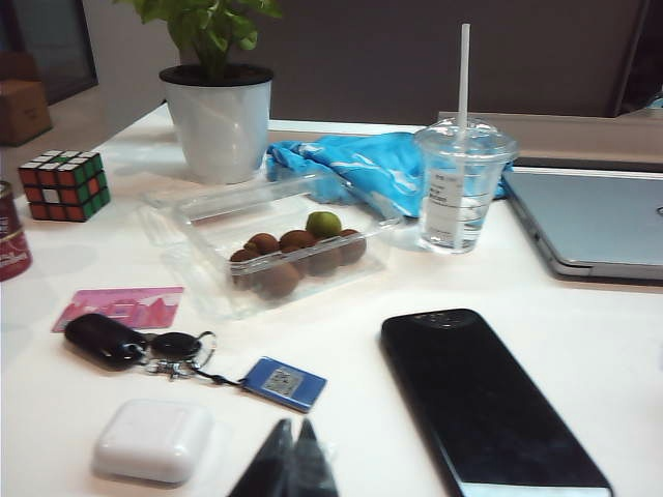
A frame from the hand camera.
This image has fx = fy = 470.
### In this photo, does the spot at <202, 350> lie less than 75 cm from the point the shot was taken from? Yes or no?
Yes

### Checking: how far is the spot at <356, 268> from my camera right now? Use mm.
Approximately 413 mm.

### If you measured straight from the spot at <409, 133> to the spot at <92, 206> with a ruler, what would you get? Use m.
It's about 0.450 m.

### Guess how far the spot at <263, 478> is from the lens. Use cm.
Somewhere near 7.7 cm.

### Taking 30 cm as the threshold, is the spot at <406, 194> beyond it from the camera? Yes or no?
Yes

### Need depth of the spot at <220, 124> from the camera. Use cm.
Close to 54.5 cm.

